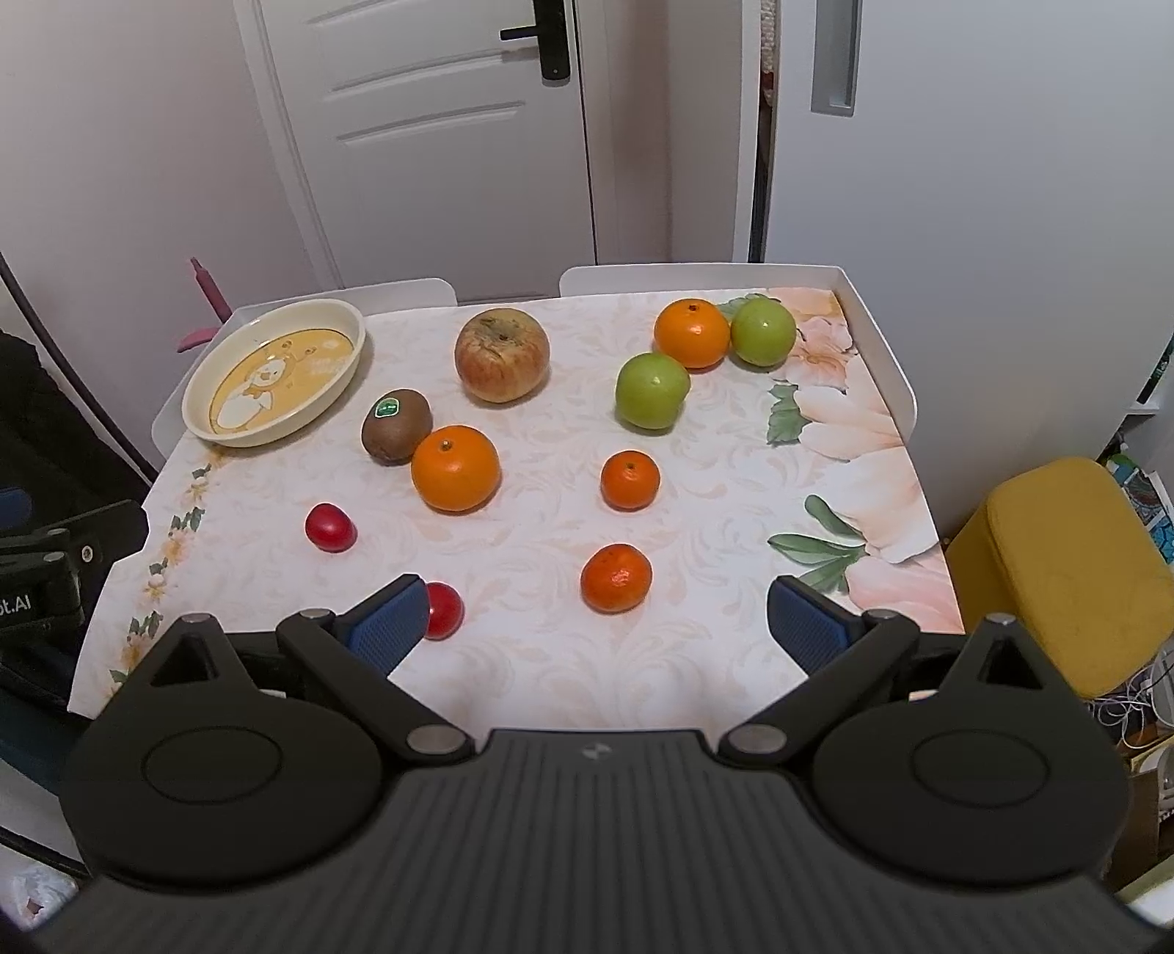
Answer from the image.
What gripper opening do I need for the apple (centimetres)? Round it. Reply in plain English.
About 7 centimeters across.

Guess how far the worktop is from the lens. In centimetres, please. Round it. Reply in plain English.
Around 28 centimeters.

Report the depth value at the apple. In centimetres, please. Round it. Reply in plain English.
Somewhere near 38 centimeters.

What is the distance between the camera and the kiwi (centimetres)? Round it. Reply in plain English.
37 centimeters, roughly.

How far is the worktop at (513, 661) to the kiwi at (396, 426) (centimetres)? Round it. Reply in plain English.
About 18 centimeters apart.

